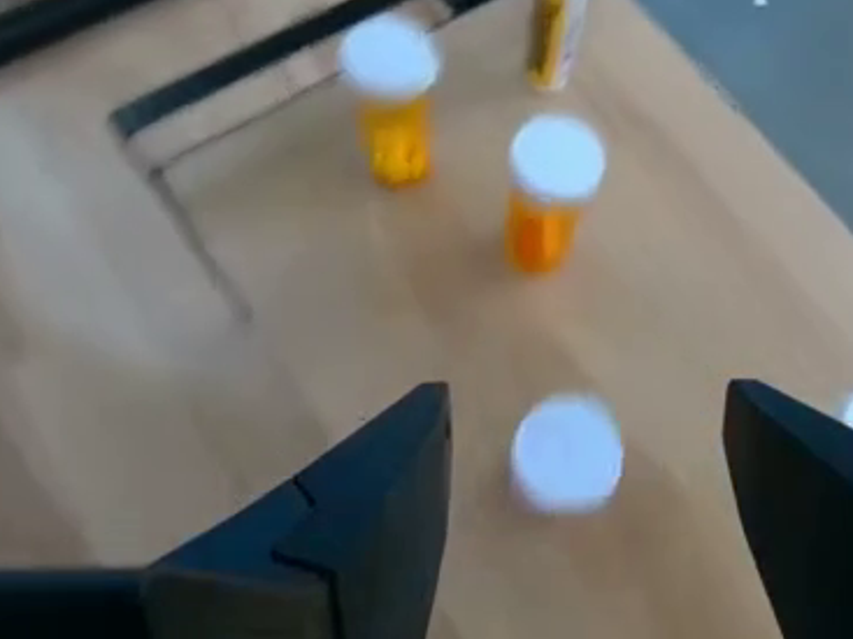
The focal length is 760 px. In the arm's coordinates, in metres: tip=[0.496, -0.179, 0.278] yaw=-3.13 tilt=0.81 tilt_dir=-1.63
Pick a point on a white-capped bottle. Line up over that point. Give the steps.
White-capped bottle: pixel (568, 451)
Spot straight below the gripper: (553, 496)
Error right in the image ≈ 0.004 m
Error up in the image ≈ 0.010 m
Image right, in the arm's axes = (cos(yaw), sin(yaw)) = (cos(-3.13), sin(-3.13)) = (-1.000, -0.012)
Image up, in the arm's axes = (-sin(yaw), cos(yaw)) = (0.012, -1.000)
Move = error right × image right + error up × image up = 0.004 × (-1.000, -0.012) + 0.010 × (0.012, -1.000) = (-0.004, -0.010) m
Goal = tip + move = (0.496, -0.179) + (-0.004, -0.010) = (0.492, -0.189) m
Distance to move = √((-0.004)² + (-0.010)²) = 0.011 m
Lined up before the move (within 0.02 m)? 0.011 < 0.02, so yes
